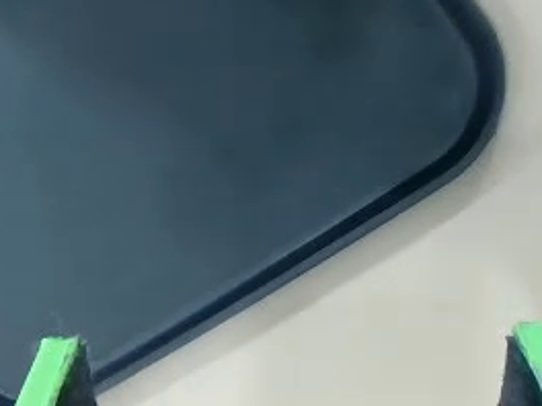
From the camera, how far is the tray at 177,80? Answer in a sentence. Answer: The photo places the tray at 177,80 at a depth of 389 mm.
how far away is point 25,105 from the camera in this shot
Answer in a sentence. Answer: The distance from the camera to point 25,105 is 415 mm.
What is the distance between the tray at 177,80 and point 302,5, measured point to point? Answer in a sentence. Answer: The vector from the tray at 177,80 to point 302,5 has a length of 77 mm.
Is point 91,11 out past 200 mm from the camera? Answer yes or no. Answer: yes
